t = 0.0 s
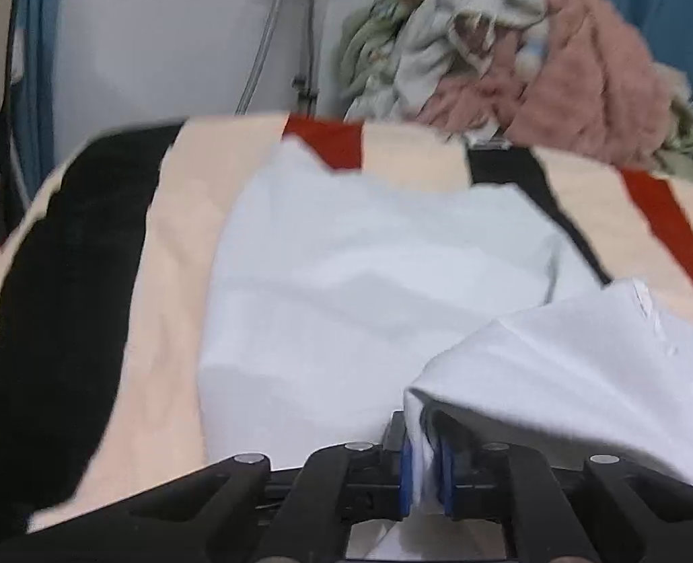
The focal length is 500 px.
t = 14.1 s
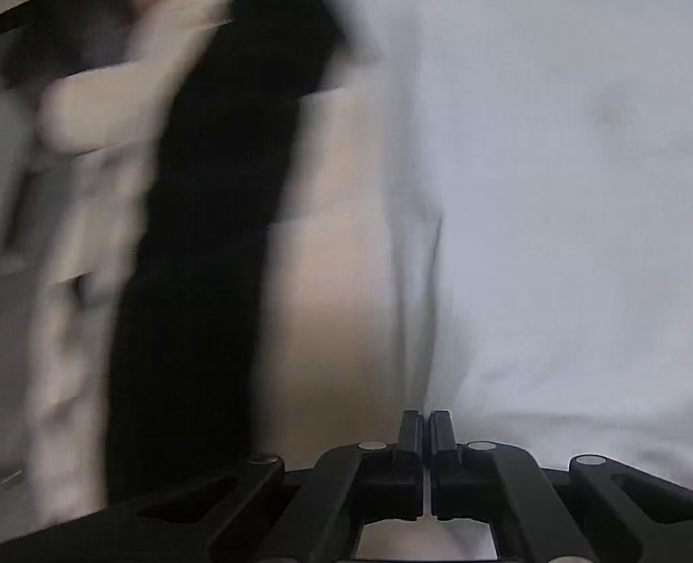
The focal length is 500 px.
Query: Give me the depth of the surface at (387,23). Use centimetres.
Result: 32.5 centimeters
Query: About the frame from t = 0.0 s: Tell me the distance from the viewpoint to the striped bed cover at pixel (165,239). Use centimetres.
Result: 34.4 centimeters
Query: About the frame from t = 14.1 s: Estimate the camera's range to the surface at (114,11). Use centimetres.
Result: 139.8 centimeters
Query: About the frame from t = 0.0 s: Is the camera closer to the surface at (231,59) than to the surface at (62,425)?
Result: Nope
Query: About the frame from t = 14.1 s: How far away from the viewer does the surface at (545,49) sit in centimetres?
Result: 30.7 centimeters
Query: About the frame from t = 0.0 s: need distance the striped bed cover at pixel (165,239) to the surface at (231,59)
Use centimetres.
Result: 128.7 centimeters
